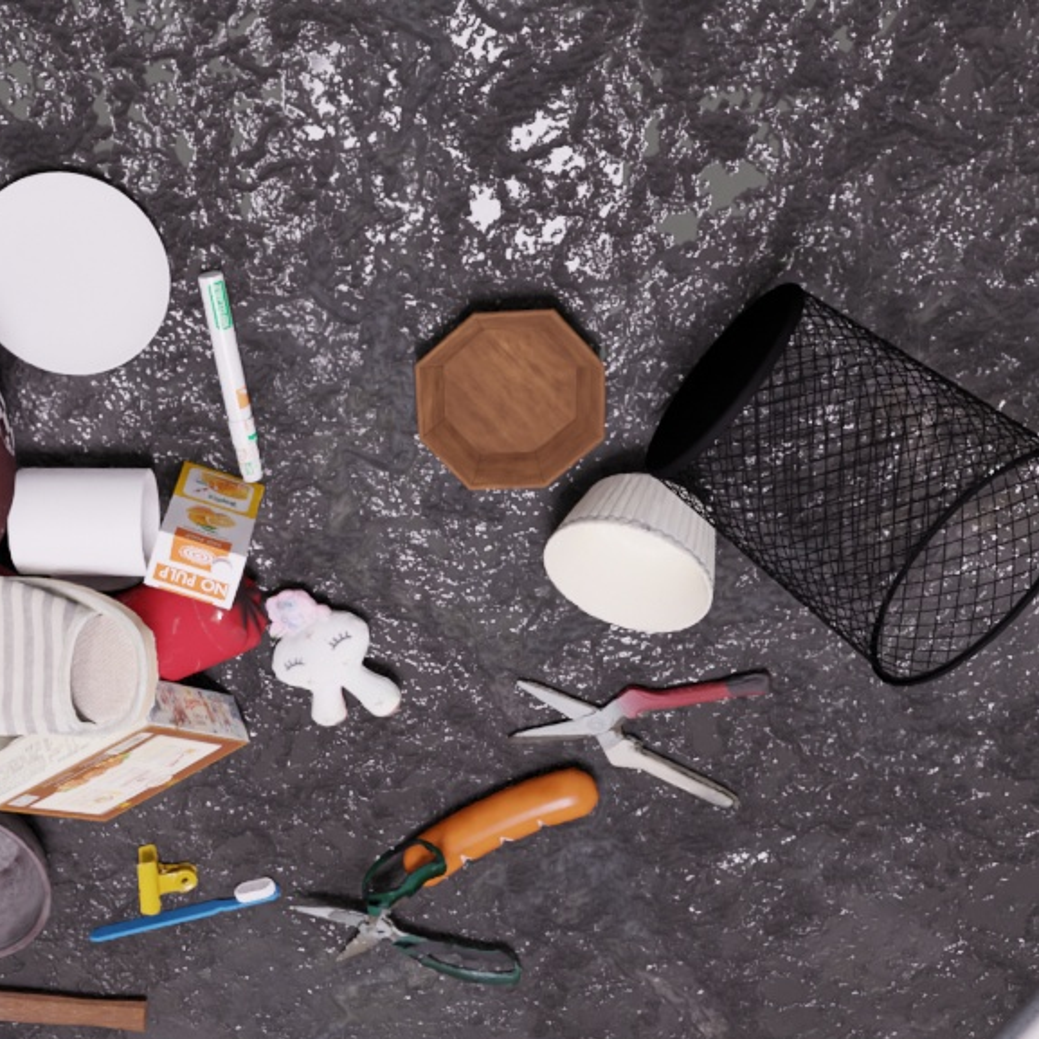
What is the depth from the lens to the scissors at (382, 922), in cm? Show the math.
Opposite edges: (405, 842), (509, 985)
Real span across the view ~ 13.9 cm
Apparent span = sqrt((509 - 405)**2 + (985 - 842)**2) = 177 px
Focal length ~ 1650 px
Distance from the camera = focal length * real span / apparent span = 1650 * 13.9 / 177 = 129.6 cm
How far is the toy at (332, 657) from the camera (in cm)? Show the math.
Opposite edges: (277, 592), (343, 722)
Real span across the view ~ 10.6 cm
Apparent span = sqrt((343 - 277)**2 + (722 - 592)**2) = 146 px
Distance from the camera = focal length * real span / apparent span = 1650 * 10.6 / 146 = 119.8 cm
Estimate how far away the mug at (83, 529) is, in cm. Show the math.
Opposite edges: (7, 527), (159, 527)
Real span across the view ~ 10.7 cm
Apparent span = 159 - 7 = 152 px
Distance from the camera = focal length * real span / apparent span = 1650 * 10.7 / 152 = 116.2 cm
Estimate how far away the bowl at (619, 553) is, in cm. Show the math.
Opposite edges: (543, 553), (716, 553)
Real span across the view ~ 11.7 cm
Apparent span = 716 - 543 = 173 px
Distance from the camera = focal length * real span / apparent span = 1650 * 11.7 / 173 = 111.6 cm
